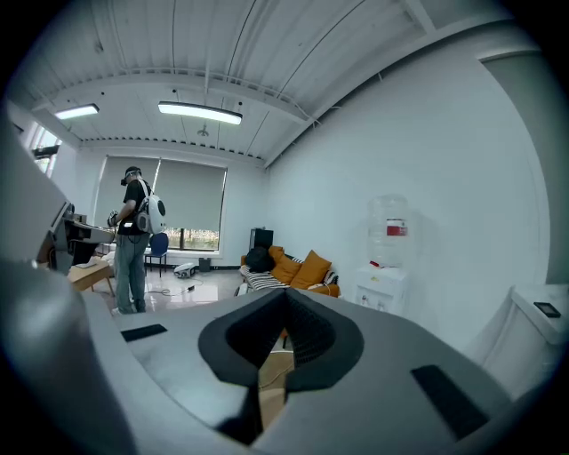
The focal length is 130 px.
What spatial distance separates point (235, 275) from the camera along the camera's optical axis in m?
2.733

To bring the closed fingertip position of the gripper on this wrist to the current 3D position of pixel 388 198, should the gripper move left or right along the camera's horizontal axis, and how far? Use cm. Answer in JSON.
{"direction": "right", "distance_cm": 65.1}

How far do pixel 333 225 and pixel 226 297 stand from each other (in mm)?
1810

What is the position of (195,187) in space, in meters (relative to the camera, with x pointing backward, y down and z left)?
(-2.835, -0.811, 2.190)

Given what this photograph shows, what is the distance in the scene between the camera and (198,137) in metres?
2.317

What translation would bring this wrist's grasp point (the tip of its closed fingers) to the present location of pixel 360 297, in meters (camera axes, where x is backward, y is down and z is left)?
(-0.643, 0.442, -0.492)

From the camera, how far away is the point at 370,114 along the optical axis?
1.013 meters

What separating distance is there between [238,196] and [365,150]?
285.4 centimetres

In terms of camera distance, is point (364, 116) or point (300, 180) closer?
point (364, 116)

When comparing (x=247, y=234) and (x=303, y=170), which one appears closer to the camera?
(x=303, y=170)

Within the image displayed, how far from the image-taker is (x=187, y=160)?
2.648 meters

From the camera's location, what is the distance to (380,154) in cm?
96.3

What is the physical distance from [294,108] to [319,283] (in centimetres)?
229.9

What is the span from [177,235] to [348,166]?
360.8 cm

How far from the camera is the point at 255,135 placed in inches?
93.39

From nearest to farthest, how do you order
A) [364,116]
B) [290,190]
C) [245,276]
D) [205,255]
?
[364,116] < [245,276] < [290,190] < [205,255]

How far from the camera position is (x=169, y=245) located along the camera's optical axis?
2.568 m

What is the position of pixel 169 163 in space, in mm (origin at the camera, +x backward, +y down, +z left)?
(-2508, -1423, 2835)

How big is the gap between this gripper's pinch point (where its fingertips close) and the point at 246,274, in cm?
205.4

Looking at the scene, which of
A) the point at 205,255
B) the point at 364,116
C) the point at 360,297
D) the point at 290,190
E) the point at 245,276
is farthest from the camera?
the point at 205,255

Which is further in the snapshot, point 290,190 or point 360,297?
point 290,190

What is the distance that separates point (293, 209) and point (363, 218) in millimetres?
1223

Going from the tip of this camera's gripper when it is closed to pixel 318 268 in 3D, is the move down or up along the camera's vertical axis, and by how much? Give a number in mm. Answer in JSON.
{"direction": "down", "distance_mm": 447}

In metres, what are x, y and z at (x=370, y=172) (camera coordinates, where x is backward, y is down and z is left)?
(-1.064, -0.441, -0.756)

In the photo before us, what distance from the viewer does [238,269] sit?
3102mm

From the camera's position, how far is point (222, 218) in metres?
3.009

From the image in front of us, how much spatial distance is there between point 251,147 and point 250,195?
113.5 centimetres
